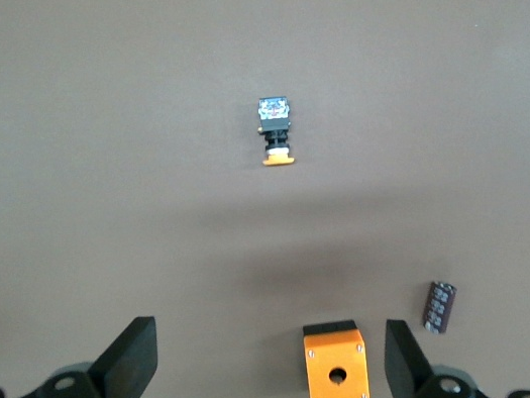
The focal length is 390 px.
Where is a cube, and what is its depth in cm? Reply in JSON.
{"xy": [335, 365], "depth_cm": 46.7}
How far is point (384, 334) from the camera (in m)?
0.531
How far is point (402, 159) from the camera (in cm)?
50.8
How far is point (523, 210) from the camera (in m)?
0.522
